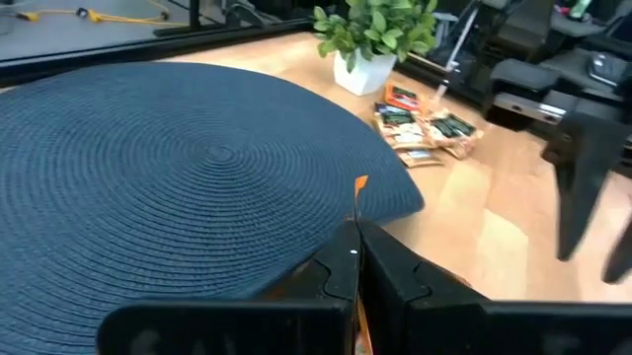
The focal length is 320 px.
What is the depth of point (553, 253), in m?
0.314
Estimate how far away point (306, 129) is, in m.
0.365
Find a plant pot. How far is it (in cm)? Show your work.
Pixel: (362, 82)
Opposite edges: (334, 70), (388, 76)
Size in the image = √((388 − 334)² + (76 − 70)²) = 54 px
True size ≈ 8.1 cm
Distance from the camera = focal length × true size ÷ size in the image = 320 × 8.1 ÷ 54 = 48.0 cm
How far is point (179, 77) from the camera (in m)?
0.378
